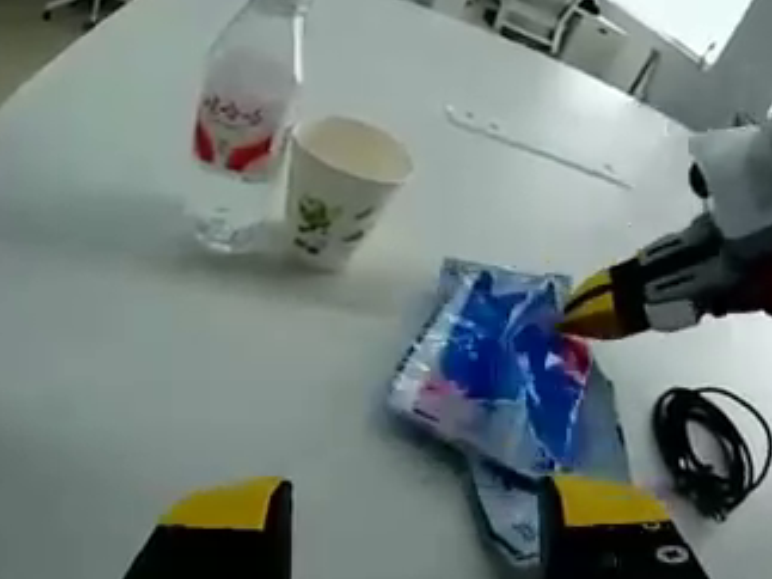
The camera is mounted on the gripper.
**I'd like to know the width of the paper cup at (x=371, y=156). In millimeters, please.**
Probably around 60 mm.

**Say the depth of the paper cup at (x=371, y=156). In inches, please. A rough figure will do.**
Its depth is about 12 in.

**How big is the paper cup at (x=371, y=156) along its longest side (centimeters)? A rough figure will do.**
Approximately 9 cm.

